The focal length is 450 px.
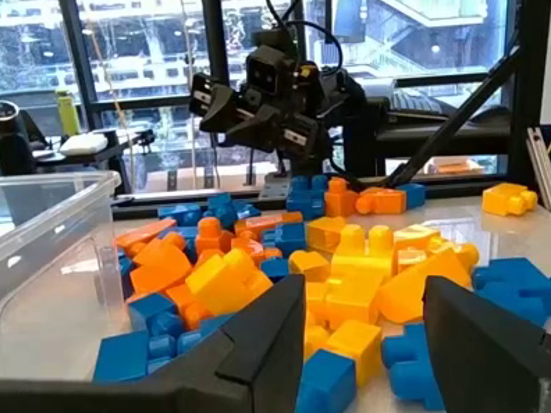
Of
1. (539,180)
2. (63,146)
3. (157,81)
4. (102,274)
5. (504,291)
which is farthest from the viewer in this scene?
(157,81)

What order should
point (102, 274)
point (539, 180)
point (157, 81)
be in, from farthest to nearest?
point (157, 81), point (539, 180), point (102, 274)

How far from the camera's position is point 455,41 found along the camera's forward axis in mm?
2855

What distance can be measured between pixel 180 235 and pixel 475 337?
0.53m

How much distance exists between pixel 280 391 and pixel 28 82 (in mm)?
3552

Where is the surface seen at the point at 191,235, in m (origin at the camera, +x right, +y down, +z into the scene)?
(-0.109, 0.039, 0.600)

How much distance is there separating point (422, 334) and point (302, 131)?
1.057ft

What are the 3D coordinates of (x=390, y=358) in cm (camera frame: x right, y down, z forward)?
(8.7, 11.4, 33.0)

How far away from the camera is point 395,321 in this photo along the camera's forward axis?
40.0 centimetres

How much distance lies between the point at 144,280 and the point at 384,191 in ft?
1.38

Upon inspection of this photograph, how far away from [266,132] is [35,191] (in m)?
0.26

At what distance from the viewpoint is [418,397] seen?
298 millimetres

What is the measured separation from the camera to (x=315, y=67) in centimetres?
64.9

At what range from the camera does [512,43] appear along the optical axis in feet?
2.22

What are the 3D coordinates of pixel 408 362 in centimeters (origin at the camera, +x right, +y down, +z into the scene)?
(9.6, 11.3, 31.6)

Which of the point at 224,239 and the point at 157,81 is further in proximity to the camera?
the point at 157,81

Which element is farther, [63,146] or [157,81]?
[157,81]

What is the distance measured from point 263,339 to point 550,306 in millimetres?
418

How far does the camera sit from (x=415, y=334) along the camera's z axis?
13.19 inches

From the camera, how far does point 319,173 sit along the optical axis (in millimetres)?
769

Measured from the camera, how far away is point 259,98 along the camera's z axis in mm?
585

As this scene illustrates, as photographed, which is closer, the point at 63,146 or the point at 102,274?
the point at 102,274

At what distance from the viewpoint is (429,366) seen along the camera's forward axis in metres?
0.30
